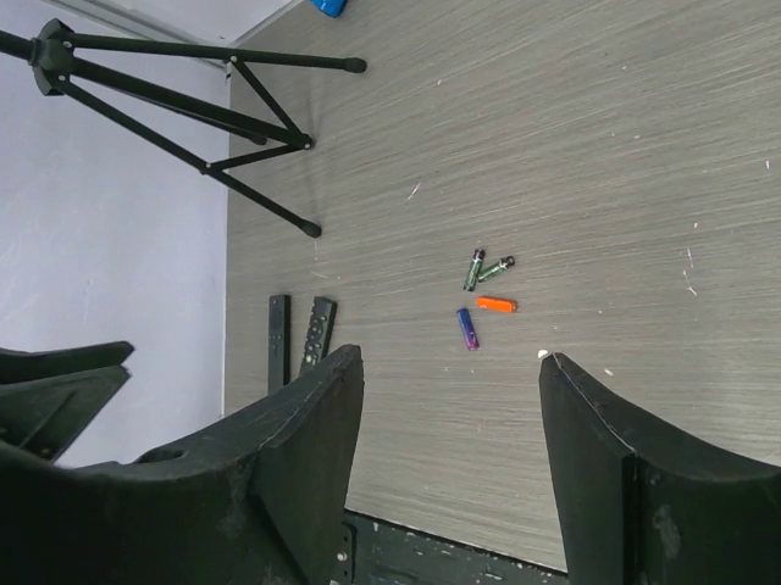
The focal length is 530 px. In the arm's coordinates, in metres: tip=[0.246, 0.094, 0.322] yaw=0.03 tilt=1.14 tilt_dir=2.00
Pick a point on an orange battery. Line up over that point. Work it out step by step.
Orange battery: at (489, 304)
Going straight down, the gripper lands at: (730, 353)
Error right in the picture ~ -0.210 m
Error up in the picture ~ 0.047 m
Picture right, in the arm's axes = (cos(yaw), sin(yaw)) = (cos(0.03), sin(0.03)) = (1.000, 0.030)
Picture up, in the arm's axes = (-sin(yaw), cos(yaw)) = (-0.030, 1.000)
Move = error right * picture right + error up * picture up = -0.210 * (1.000, 0.030) + 0.047 * (-0.030, 1.000) = (-0.211, 0.041) m
Goal = tip + move = (0.246, 0.094) + (-0.211, 0.041) = (0.035, 0.135) m
Length of the move = sqrt((-0.211)**2 + 0.041**2) = 0.215 m
Already lined up (within 0.02 m)? 0.215 >= 0.02, so no
